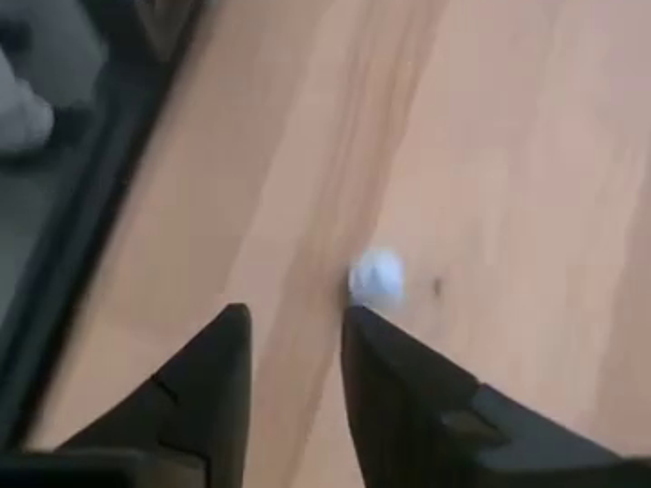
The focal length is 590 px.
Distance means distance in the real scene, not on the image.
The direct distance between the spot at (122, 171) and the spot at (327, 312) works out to 10 cm.
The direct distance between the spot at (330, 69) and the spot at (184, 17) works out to 6 cm.
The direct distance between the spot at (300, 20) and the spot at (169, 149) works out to 8 cm.
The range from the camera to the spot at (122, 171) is 22 cm.
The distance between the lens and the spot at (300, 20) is 25 cm.
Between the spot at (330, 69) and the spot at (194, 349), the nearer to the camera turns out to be the spot at (194, 349).
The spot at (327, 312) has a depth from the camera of 22 cm.
